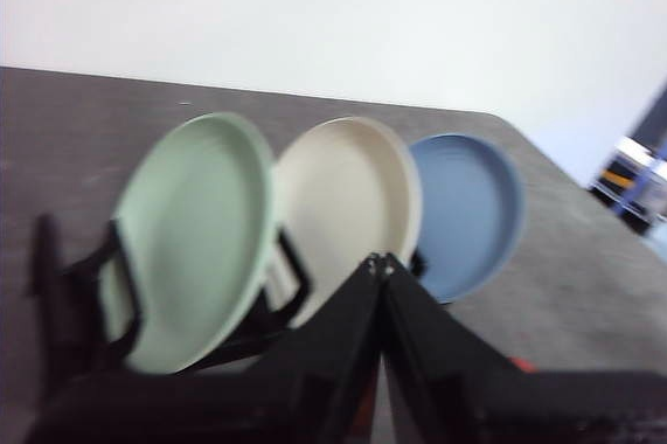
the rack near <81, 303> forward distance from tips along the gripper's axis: 0.241 m
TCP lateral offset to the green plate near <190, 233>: 0.155 m to the left
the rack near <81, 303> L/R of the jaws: left
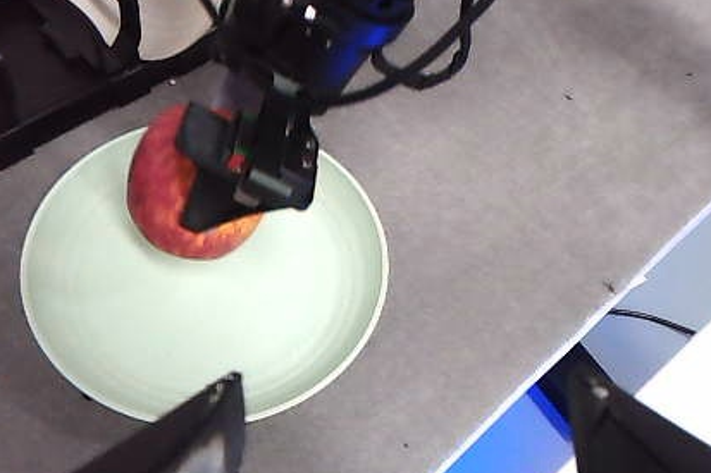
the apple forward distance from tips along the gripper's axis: 0.276 m
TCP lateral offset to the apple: 0.122 m to the left
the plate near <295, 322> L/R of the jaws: left
